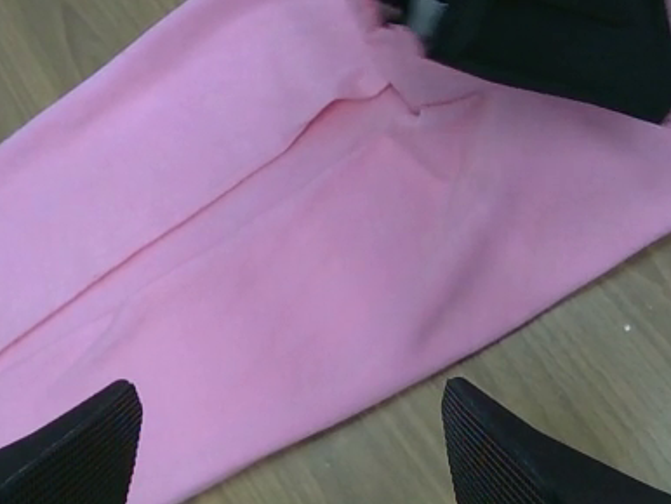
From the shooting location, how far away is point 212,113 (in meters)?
0.33

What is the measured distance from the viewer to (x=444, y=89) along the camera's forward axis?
292 millimetres

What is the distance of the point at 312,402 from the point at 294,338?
29 millimetres

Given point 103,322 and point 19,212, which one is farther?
point 19,212

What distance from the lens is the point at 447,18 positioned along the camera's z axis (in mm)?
175

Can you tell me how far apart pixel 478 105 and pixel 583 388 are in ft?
0.39

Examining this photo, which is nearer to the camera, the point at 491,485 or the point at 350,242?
the point at 491,485

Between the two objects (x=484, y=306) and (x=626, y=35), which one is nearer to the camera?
(x=626, y=35)

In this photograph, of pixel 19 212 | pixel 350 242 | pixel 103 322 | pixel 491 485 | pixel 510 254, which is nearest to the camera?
pixel 491 485

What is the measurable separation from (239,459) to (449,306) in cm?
11.2

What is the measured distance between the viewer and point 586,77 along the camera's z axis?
0.20 meters

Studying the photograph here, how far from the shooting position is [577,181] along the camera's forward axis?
26.5 cm

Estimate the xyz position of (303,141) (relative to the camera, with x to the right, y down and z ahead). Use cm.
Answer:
(-1.5, -4.9, 31.4)

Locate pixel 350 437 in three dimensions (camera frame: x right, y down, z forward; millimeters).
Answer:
(6, 77, 280)

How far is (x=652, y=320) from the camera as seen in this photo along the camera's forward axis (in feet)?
0.82

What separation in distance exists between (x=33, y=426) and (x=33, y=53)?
207mm

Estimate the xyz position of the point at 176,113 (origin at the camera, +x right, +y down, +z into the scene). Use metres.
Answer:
(-0.079, -0.068, 0.342)

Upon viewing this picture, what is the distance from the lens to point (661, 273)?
25.3 centimetres

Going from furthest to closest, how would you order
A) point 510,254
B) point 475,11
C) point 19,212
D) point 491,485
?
point 19,212, point 510,254, point 475,11, point 491,485

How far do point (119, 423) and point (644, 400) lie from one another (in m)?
0.19

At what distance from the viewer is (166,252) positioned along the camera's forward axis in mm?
328

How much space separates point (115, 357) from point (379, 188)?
0.15m

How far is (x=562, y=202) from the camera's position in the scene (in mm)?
265
